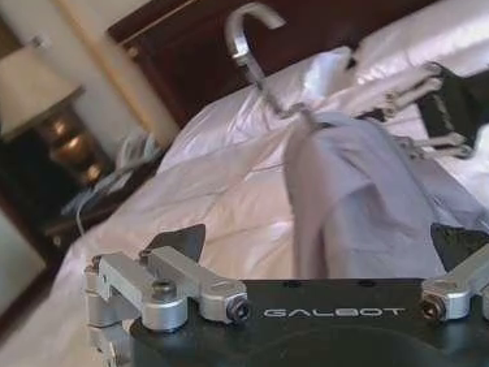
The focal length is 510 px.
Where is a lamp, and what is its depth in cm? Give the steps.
Position in the image: (33, 96)
Endpoints: (16, 51), (62, 166)
Apparent size = √((62 - 16)² + (166 - 51)²) = 124 px
Physical size ≈ 59.4 cm
Depth = focal length × physical size / apparent size = 510 × 59.4 / 124 = 244.3 cm
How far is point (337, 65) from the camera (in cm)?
200.9
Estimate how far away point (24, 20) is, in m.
2.586
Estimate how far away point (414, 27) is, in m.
1.669
